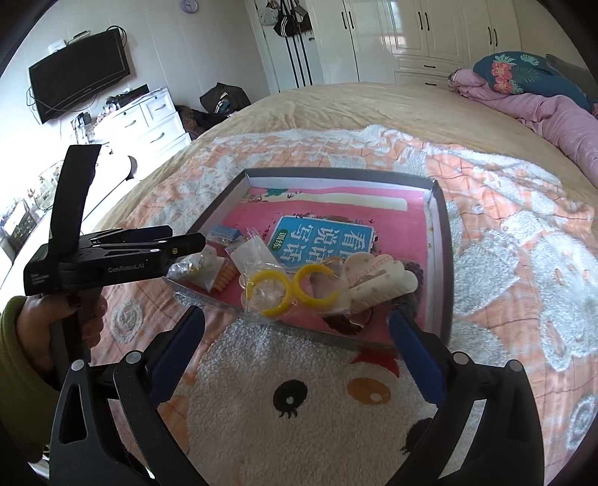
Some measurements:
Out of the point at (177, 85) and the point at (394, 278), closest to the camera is the point at (394, 278).
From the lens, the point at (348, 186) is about 32 cm away.
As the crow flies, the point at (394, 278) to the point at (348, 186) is 20 cm.
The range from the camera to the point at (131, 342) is 21 cm.
